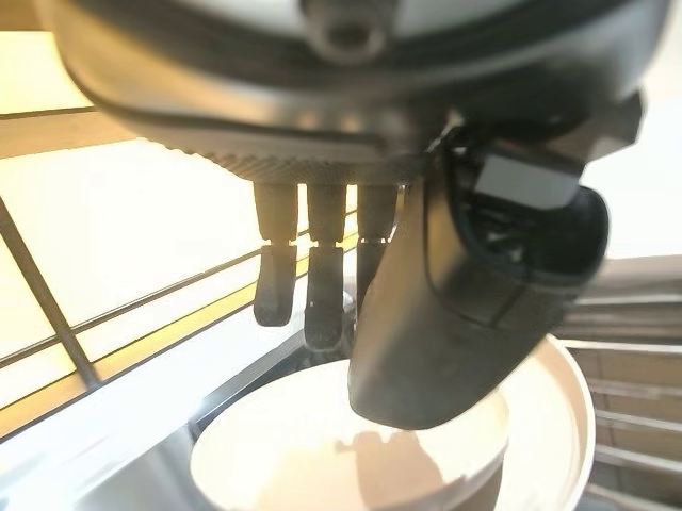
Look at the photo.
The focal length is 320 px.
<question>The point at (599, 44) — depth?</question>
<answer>~4.2 centimeters</answer>
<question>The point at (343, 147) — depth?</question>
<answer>~6.0 centimeters</answer>
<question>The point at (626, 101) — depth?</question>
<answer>~5.1 centimeters</answer>
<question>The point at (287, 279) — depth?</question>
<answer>~13.6 centimeters</answer>
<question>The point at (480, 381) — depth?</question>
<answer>~6.9 centimeters</answer>
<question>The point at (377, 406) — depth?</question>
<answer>~8.7 centimeters</answer>
